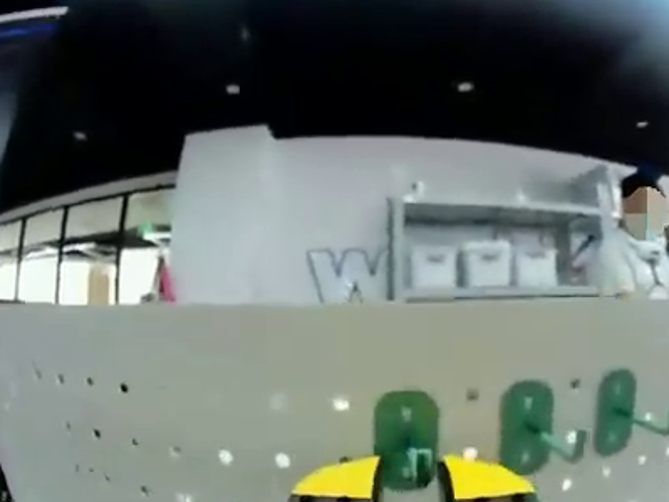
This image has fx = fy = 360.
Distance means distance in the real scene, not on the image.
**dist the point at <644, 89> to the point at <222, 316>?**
That's roughly 3083 millimetres.

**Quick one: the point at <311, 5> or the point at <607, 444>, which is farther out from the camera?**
The point at <311, 5>, by depth.

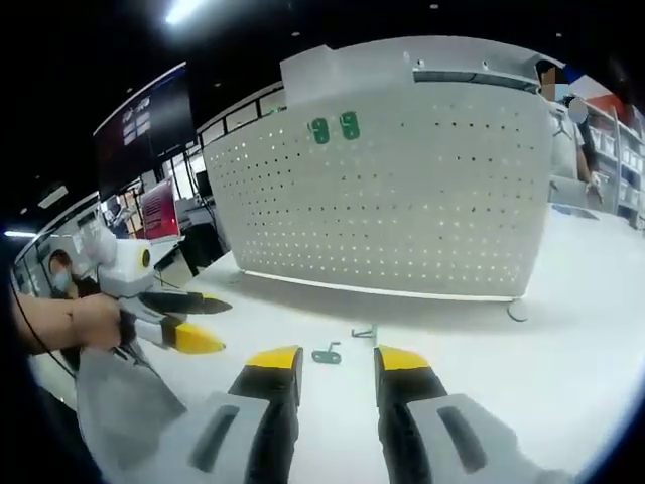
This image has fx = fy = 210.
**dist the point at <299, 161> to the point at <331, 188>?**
That's roughly 75 millimetres.

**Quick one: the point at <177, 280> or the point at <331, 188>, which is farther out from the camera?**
The point at <177, 280>, by depth.

